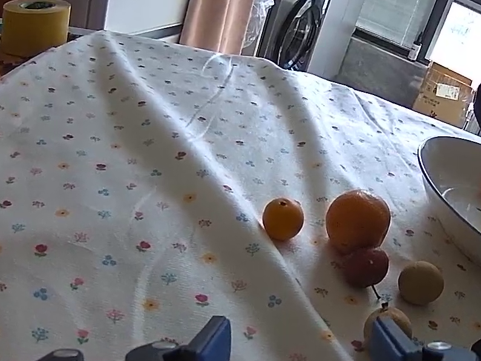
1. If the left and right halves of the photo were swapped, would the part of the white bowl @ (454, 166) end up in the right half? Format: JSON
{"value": "no"}
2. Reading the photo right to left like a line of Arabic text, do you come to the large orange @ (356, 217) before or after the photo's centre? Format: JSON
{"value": "before"}
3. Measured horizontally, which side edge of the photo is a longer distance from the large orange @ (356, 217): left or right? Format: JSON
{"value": "left"}
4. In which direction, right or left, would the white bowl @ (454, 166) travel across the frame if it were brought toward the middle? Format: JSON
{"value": "left"}
